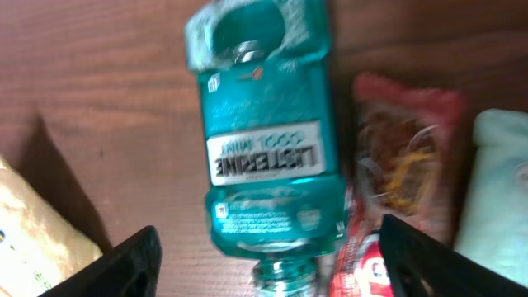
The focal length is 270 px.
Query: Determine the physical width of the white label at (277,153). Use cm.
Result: Around 2 centimeters, I'd say.
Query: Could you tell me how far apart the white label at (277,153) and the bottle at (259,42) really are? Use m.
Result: It comes to 0.05 meters.
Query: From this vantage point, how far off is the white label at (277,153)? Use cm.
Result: That's 12 centimeters.
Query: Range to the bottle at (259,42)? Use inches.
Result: 5 inches from the camera.
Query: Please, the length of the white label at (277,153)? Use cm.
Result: Approximately 6 centimeters.
